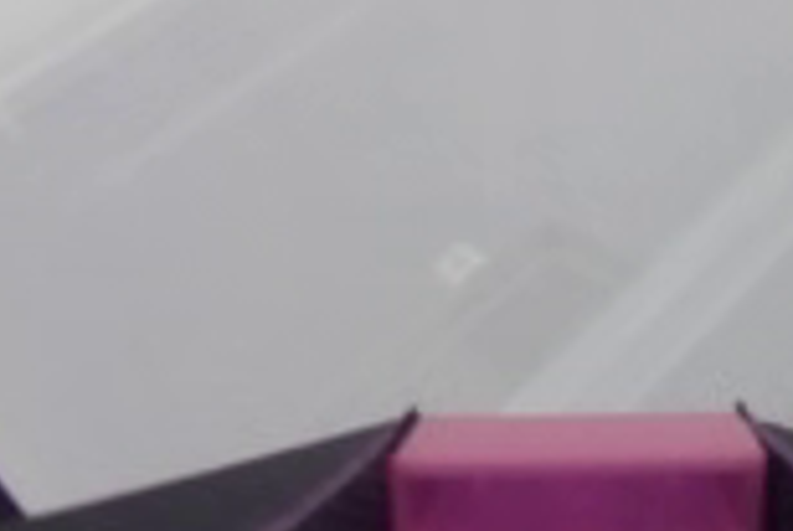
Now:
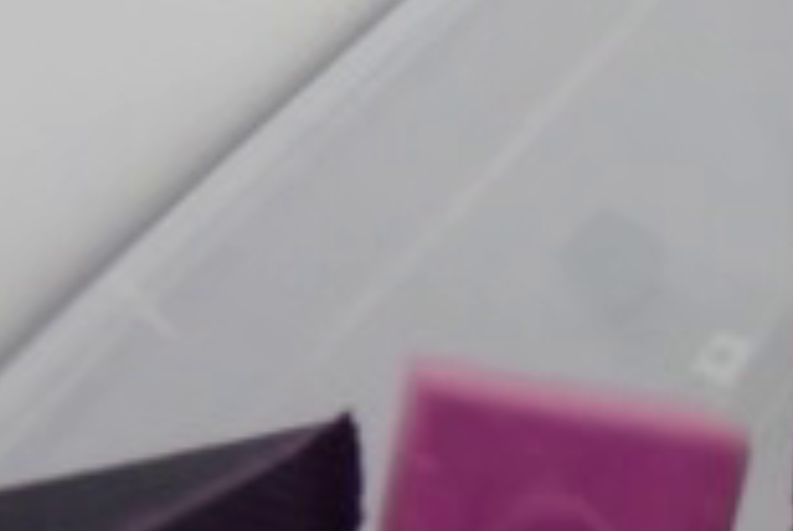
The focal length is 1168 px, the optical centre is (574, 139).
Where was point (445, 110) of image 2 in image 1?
[239, 23]
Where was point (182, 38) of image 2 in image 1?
out of view
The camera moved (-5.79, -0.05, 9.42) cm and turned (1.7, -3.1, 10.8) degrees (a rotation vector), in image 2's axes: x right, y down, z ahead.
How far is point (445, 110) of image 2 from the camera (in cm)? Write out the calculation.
In image 1: (239, 23)
Lens distortion: too large to triangulate
Estimated depth ≈ 25.3 cm
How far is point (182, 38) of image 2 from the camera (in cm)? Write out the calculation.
In image 1: out of view, so can't triangulate
Estimated depth ≈ 50.6 cm
